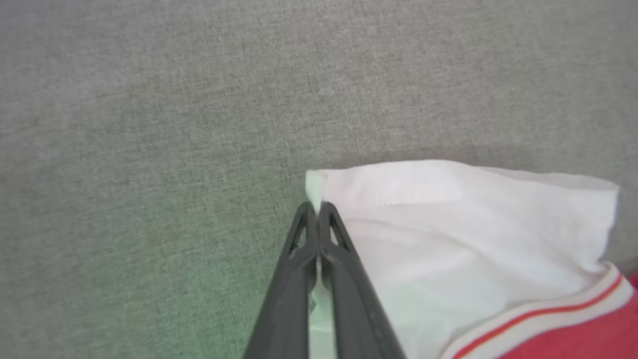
Input: Point column 259, row 93 — depth (meters)? A rough figure will do. Digits only.
Output: 0.14
Input: Point column 215, row 264 — depth (meters)? A rough figure will do. Digits only.
Output: 0.13
Input: Point column 63, row 175 — depth (meters)? A rough figure will do. Digits only.
Output: 0.13
Input: Point column 409, row 103 — depth (meters)? A rough figure will do. Digits only.
Output: 0.15
Input: Point column 251, row 293 — depth (meters)? A rough figure will do. Digits only.
Output: 0.14
Input: Point column 537, row 95 — depth (meters)? A rough figure will do. Digits only.
Output: 0.16
Input: Need depth of point column 52, row 16 from the camera. Use meters. A rough figure will do. Digits only.
Output: 0.13
Input: What's the straight distance from point column 259, row 93 over to point column 409, row 103 (meters)? A rough figure will do. Digits only.
Output: 0.08
